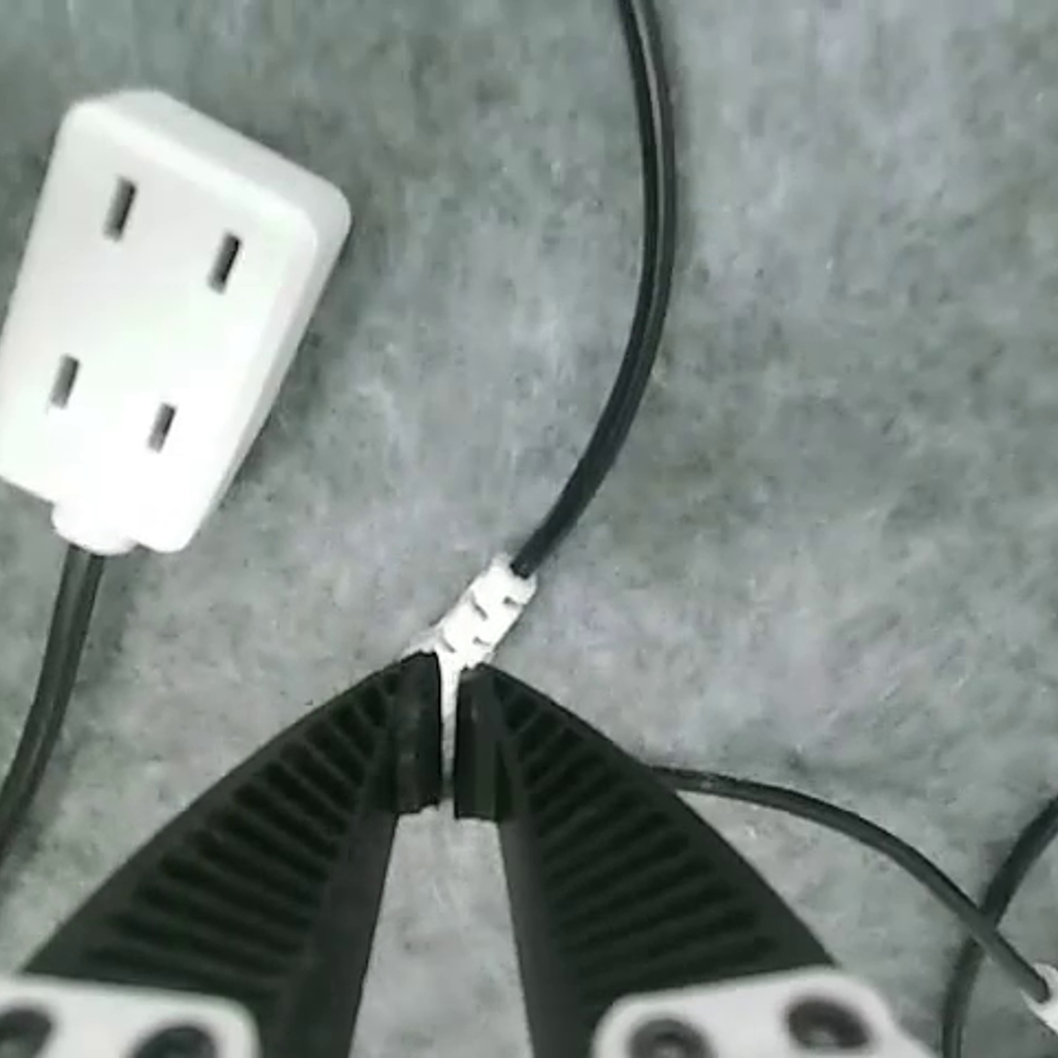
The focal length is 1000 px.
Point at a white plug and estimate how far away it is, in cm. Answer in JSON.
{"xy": [181, 243], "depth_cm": 11.7}
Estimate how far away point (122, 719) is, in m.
0.170
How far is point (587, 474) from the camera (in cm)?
14.5
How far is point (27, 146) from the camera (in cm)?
12.9
